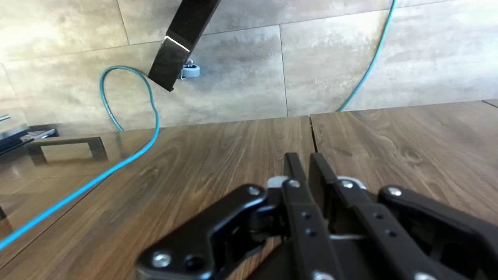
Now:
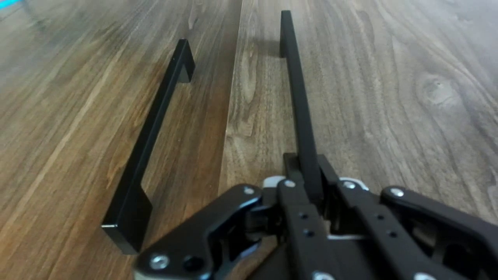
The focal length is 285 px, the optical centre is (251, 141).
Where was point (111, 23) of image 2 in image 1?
[209, 173]
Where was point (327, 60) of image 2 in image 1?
hidden
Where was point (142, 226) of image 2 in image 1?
out of view
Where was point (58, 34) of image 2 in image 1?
[166, 183]
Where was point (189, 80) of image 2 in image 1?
hidden
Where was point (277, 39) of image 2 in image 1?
hidden
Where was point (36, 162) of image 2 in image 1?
out of view
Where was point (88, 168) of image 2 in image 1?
out of view
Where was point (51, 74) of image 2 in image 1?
[169, 222]
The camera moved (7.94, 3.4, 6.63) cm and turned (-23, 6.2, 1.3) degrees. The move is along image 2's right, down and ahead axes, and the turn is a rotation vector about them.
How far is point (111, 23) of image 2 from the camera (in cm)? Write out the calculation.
In image 1: (209, 173)
Lens distortion: small
With the camera's turn undone = (209, 173) rotated by (23, -6.2, -1.3) degrees = (174, 57)
Shift in x = 174 - 111 = 63 px
Pixels from centre = 174 - 251 = -77 px
Depth = (focal length * move right - pixels from centre * move ahead) / shift = (285 * 7.94 - (-77) * 6.63) / 63 = (2262.9 - (-510.51)) / 63 = 2773.41 / 63 = 44.0 cm
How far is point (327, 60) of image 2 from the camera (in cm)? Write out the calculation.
In image 1: hidden, so can't triangulate
Depth ≈ 31.4 cm
